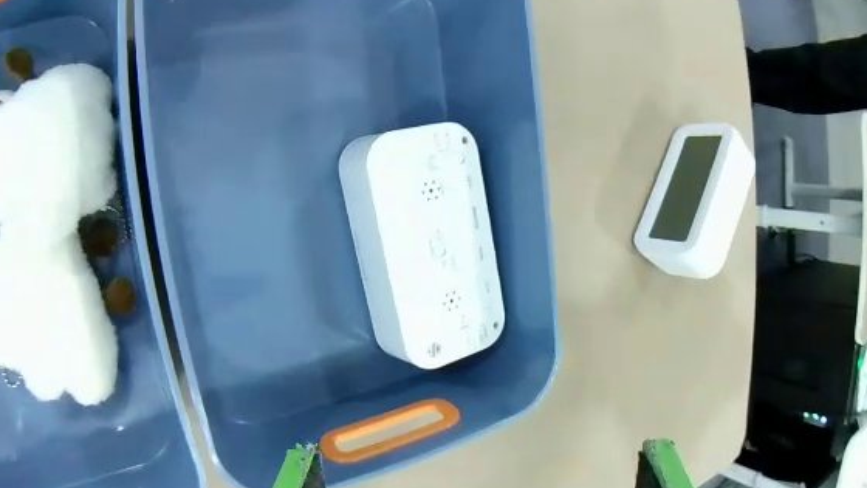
Give your best guess for how wide the clock located at (429,247) is. Round it.
Around 8 cm across.
Tell me the actual length of the clock located at (429,247). Round it.
I'd put the clock located at (429,247) at 14 cm.
How far into the scene is the clock located at (429,247), counting from the camera? Round it.
It's about 31 cm away.
For the log: distance between the basket located at (499,115) and the clock located at (429,247)? Round it.
Close to 9 cm.
